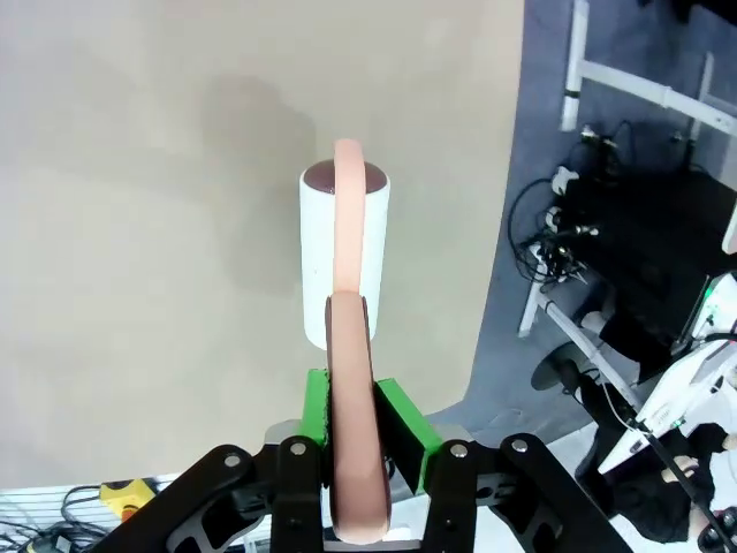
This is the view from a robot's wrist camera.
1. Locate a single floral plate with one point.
This image doesn't seem to have a single floral plate in it.
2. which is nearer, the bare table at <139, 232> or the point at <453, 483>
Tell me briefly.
The point at <453, 483> is closer.
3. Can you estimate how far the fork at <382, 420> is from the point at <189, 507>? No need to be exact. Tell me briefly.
This photo doesn't show any fork.
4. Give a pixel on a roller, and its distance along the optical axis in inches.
<342, 260>, 7 in
